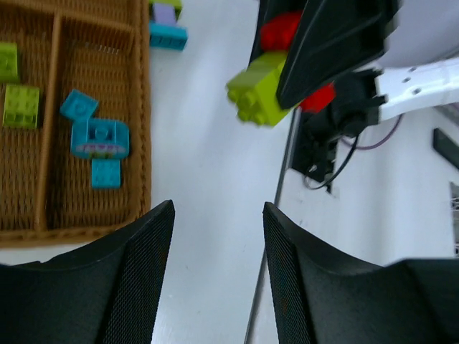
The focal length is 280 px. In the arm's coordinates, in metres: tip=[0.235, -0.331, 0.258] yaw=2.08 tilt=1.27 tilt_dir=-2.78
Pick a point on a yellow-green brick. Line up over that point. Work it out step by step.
Yellow-green brick: at (252, 89)
Going straight down, the gripper lands at: (143, 246)
Error right in the image ≈ 0.016 m
Error up in the image ≈ 0.071 m
Image right, in the arm's axes = (cos(yaw), sin(yaw)) = (cos(2.08), sin(2.08)) = (-0.487, 0.873)
Image up, in the arm's axes = (-sin(yaw), cos(yaw)) = (-0.873, -0.487)
Move = error right · image right + error up · image up = 0.016 · (-0.487, 0.873) + 0.071 · (-0.873, -0.487) = (-0.070, -0.021) m
Target = tip + move = (0.235, -0.331) + (-0.070, -0.021) = (0.165, -0.352) m
Distance to move = √((-0.070)² + (-0.021)²) = 0.073 m
Lined up to begin with (within 0.02 m)? 0.073 ≥ 0.02, so no
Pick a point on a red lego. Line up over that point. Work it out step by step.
Red lego: at (277, 32)
Going straight down, the gripper lands at: (143, 246)
Error right in the image ≈ 0.027 m
Error up in the image ≈ 0.110 m
Image right, in the arm's axes = (cos(yaw), sin(yaw)) = (cos(2.08), sin(2.08)) = (-0.487, 0.873)
Image up, in the arm's axes = (-sin(yaw), cos(yaw)) = (-0.873, -0.487)
Move = error right · image right + error up · image up = 0.027 · (-0.487, 0.873) + 0.110 · (-0.873, -0.487) = (-0.109, -0.030) m
Target = tip + move = (0.235, -0.331) + (-0.109, -0.030) = (0.126, -0.361) m
Distance to move = √((-0.109)² + (-0.030)²) = 0.113 m
Lined up to begin with (within 0.02 m)? 0.113 ≥ 0.02, so no
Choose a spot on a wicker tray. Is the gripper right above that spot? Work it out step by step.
Wicker tray: at (87, 46)
Going straight down, the gripper lands at: (143, 246)
Error right in the image ≈ -0.110 m
Error up in the image ≈ 0.258 m
Image right, in the arm's axes = (cos(yaw), sin(yaw)) = (cos(2.08), sin(2.08)) = (-0.487, 0.873)
Image up, in the arm's axes = (-sin(yaw), cos(yaw)) = (-0.873, -0.487)
Move = error right · image right + error up · image up = -0.110 · (-0.487, 0.873) + 0.258 · (-0.873, -0.487) = (-0.172, -0.222) m
Target = tip + move = (0.235, -0.331) + (-0.172, -0.222) = (0.063, -0.553) m
Distance to move = √((-0.172)² + (-0.222)²) = 0.281 m
Lined up (within 0.02 m)? 0.281 ≥ 0.02, so no
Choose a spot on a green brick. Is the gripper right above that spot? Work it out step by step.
Green brick: at (21, 98)
Going straight down, the gripper lands at: (143, 246)
Error right in the image ≈ -0.159 m
Error up in the image ≈ 0.150 m
Image right, in the arm's axes = (cos(yaw), sin(yaw)) = (cos(2.08), sin(2.08)) = (-0.487, 0.873)
Image up, in the arm's axes = (-sin(yaw), cos(yaw)) = (-0.873, -0.487)
Move = error right · image right + error up · image up = -0.159 · (-0.487, 0.873) + 0.150 · (-0.873, -0.487) = (-0.054, -0.212) m
Target = tip + move = (0.235, -0.331) + (-0.054, -0.212) = (0.181, -0.543) m
Distance to move = √((-0.054)² + (-0.212)²) = 0.219 m
Lined up (within 0.02 m)? 0.219 ≥ 0.02, so no
